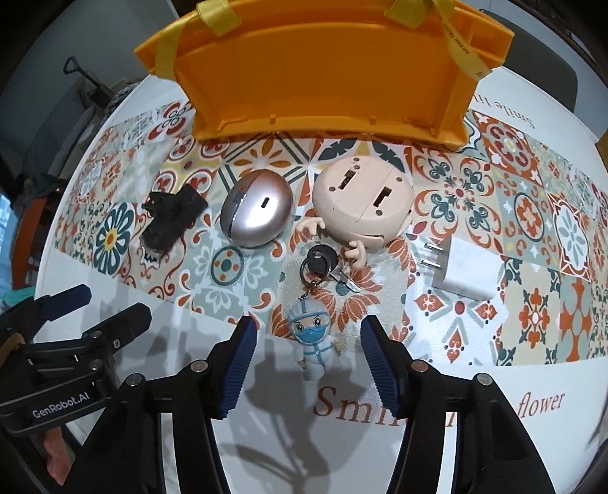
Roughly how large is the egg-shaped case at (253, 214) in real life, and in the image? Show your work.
Real size: about 6.1 cm
Opposite edges: (237, 246), (276, 173)
Apparent size = sqrt((276 - 237)^2 + (246 - 173)^2) = 83 px
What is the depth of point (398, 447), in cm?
12.4
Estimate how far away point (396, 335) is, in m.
0.15
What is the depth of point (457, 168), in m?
0.18
